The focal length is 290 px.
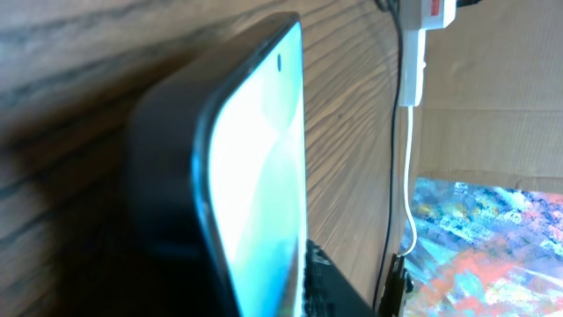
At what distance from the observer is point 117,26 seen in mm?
65

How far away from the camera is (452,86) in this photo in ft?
2.334

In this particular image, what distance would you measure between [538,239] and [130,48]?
3.481 ft

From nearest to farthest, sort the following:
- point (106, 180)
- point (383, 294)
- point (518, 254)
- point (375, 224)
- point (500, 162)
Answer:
point (106, 180) → point (375, 224) → point (383, 294) → point (500, 162) → point (518, 254)

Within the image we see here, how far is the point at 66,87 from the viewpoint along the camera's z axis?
5.7cm

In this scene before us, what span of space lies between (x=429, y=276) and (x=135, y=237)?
115.1cm

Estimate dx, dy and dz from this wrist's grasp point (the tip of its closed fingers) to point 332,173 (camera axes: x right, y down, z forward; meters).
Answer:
(0.036, -0.024, 0.101)

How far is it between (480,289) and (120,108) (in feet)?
3.917

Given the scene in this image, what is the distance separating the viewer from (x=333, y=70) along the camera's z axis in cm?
17.9

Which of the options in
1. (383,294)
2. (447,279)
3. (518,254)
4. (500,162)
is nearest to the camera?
(383,294)

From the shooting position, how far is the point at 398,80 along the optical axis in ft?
1.242

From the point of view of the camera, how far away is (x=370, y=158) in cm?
28.9

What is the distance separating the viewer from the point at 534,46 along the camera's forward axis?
1.993 feet

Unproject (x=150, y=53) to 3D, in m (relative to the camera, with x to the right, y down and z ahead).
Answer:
(-0.033, -0.027, 0.072)

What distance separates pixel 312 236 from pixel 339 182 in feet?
0.174

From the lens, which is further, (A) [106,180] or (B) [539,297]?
(B) [539,297]

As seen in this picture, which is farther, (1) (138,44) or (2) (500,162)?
(2) (500,162)

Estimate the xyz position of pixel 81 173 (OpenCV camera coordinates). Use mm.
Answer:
(-43, 3, 60)

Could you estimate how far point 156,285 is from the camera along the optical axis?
7.7cm

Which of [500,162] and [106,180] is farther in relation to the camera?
[500,162]

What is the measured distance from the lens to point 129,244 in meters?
0.071

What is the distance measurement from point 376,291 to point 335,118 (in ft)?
1.017

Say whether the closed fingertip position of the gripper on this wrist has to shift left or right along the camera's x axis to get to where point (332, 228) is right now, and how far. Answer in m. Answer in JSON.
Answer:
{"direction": "right", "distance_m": 0.037}

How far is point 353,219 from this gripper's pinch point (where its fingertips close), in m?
0.173

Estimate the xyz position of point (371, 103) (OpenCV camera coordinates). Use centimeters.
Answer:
(8.5, -5.3, 27.1)

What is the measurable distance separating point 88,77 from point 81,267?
0.135ft

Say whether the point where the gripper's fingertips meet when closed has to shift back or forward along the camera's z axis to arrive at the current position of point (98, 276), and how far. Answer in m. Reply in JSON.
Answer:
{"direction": "back", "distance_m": 0.030}
